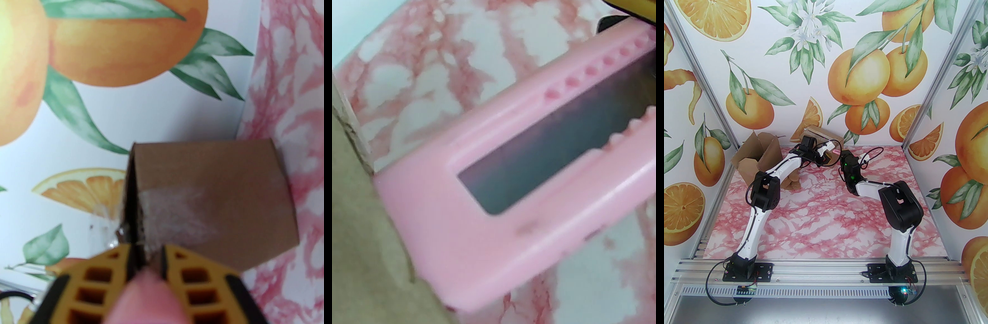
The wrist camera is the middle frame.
Judging by eye, the pink box cutter at (552,184) is 0.046 m from the camera.
Judging by eye, the surface at (365,108) is 0.298 m from the camera.
Judging by eye, the surface at (573,290) is 0.215 m from the camera.
Judging by eye, the surface at (569,312) is 0.206 m from the camera.
Judging by eye, the surface at (501,22) is 0.392 m from the camera.
Judging by eye, the surface at (405,59) is 0.342 m from the camera.
The distance separating the pink box cutter at (552,184) and the surface at (445,19) is roughly 0.385 m.
